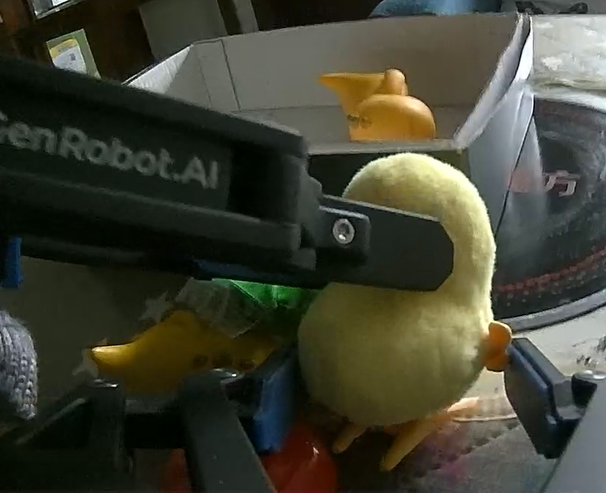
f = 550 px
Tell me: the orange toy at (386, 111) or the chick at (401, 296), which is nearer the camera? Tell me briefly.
Should be the chick.
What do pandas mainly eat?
Mostly bamboo
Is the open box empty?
No, there is an orange toy in it.
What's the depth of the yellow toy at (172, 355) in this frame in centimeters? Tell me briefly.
Close to 19.2 cm.
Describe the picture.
A gripper marked GenRobot.AI is at a fluffy yellow plush toy, with an open white box holding an orange toy behind it and other colourful items nearby.
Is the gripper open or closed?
The gripper is open, with its jaws apart.
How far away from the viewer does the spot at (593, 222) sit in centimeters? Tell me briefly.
23.9 cm.
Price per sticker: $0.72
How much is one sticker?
One sticker costs $0.72.
